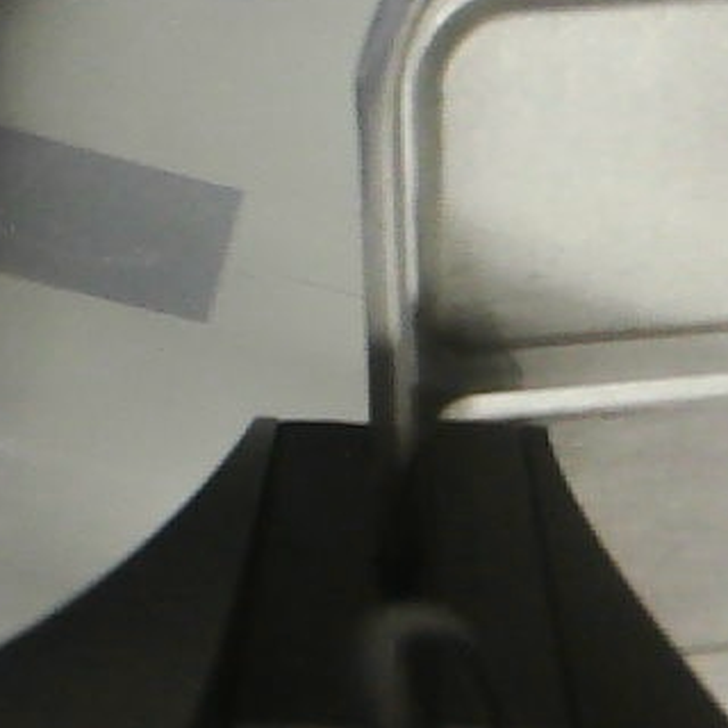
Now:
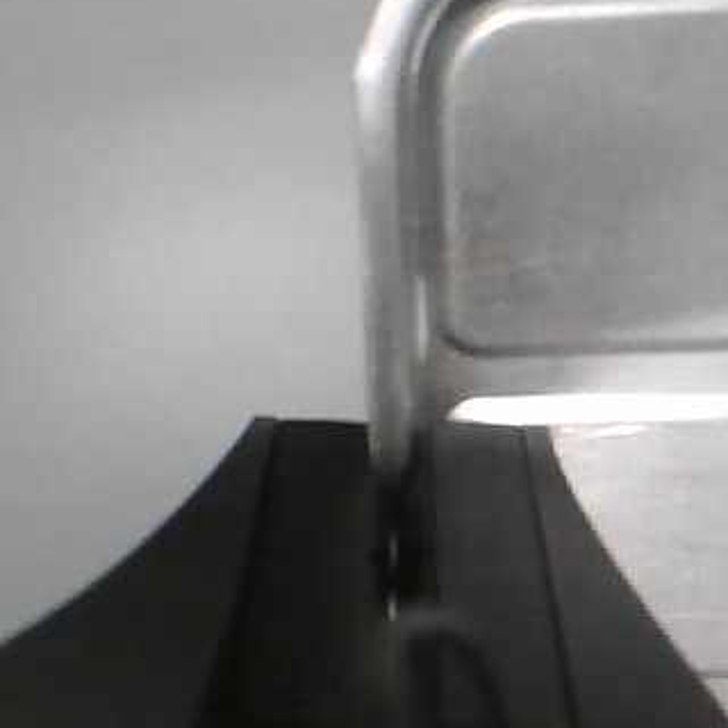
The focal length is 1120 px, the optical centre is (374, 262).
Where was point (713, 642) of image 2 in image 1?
[707, 561]
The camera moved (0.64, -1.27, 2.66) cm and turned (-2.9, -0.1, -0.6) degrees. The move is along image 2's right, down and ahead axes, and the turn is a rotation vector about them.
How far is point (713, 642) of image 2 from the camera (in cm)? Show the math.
In image 1: (707, 561)
Lens distortion: small
With the camera's turn undone = (707, 561) rotated by (2.9, 0.1, 0.6) degrees = (702, 505)
Parallax in y = 505 - 642 = -137 px
Pixels from centre = 505 - 262 = 243 px
Depth = (focal length * move down - pixels from centre * move ahead) / parallax = (1120 * (-1.27) - 243 * 2.66) / (-137) = (-1422.4 - 646.38) / (-137) = -2068.78 / (-137) = 15.1 cm
